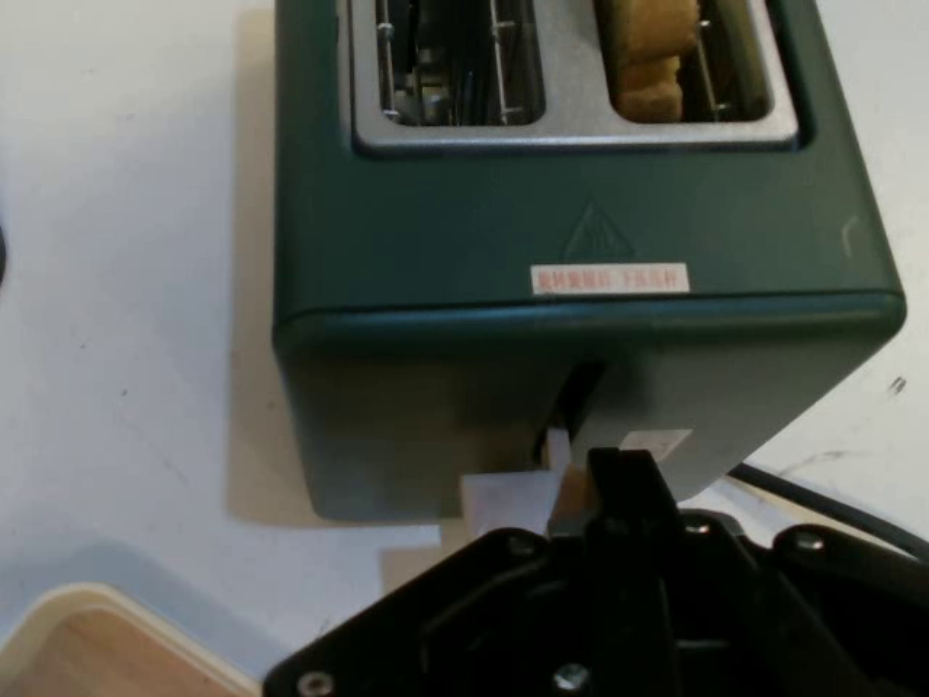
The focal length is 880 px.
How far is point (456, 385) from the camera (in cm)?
18.1
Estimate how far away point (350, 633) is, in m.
0.114
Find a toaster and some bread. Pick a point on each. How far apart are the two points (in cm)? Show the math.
Toaster: at (581, 289), depth: about 16.6 cm
Bread: at (653, 57), depth: about 18.4 cm
Difference in the image plane: about 5.2 cm
Depth difference = 18.4 - 16.6 = 1.8 cm
Distance = sqrt(difference in the image plane^2 + depth difference^2) = sqrt(5.2^2 + 1.8^2) = 5.5 cm
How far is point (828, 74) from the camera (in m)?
0.194
